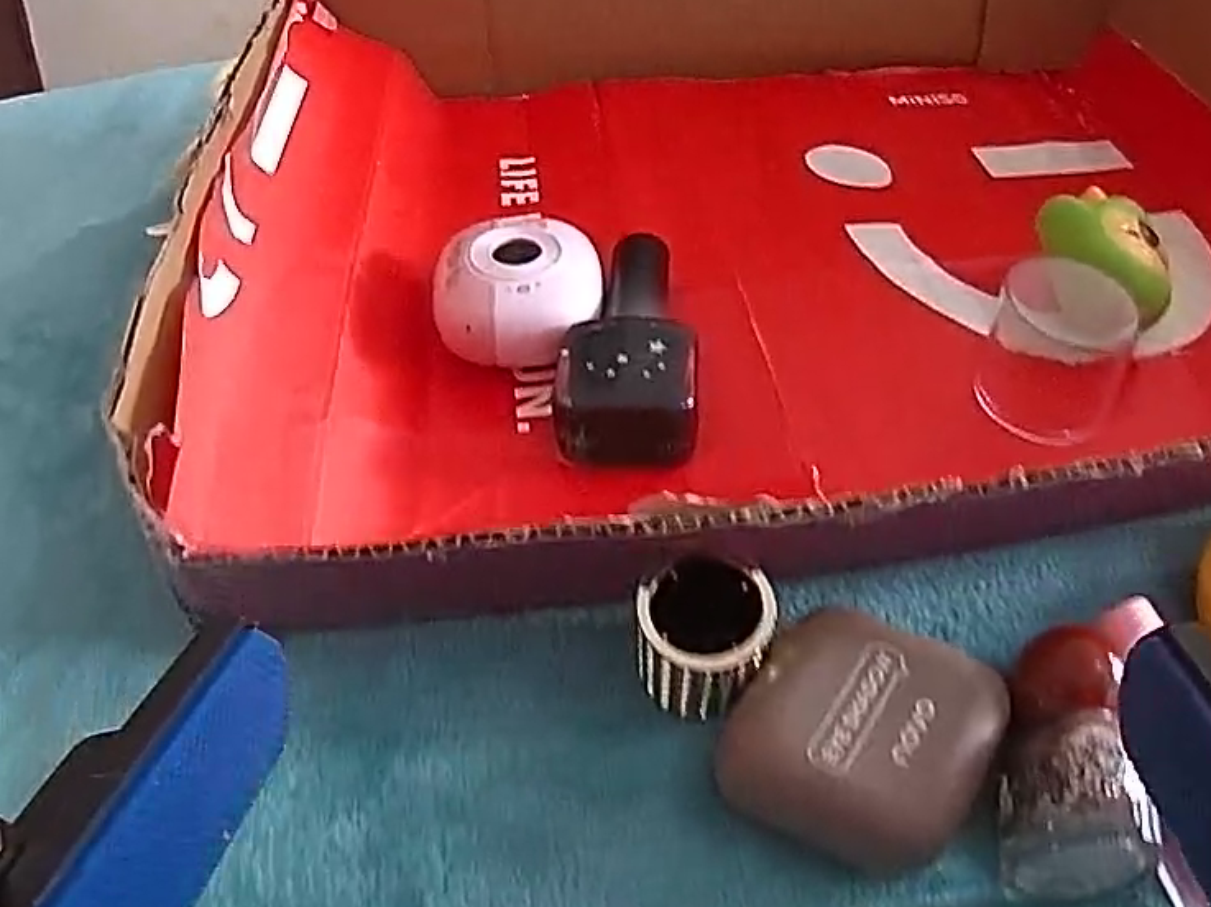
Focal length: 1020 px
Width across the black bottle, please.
Best guess: 3 centimetres.
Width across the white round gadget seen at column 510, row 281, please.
Best guess: 5 centimetres.
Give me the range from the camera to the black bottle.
Depth: 24 centimetres.
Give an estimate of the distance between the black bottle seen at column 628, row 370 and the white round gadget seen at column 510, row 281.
I get 4 centimetres.
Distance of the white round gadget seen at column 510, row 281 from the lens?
It's 26 centimetres away.
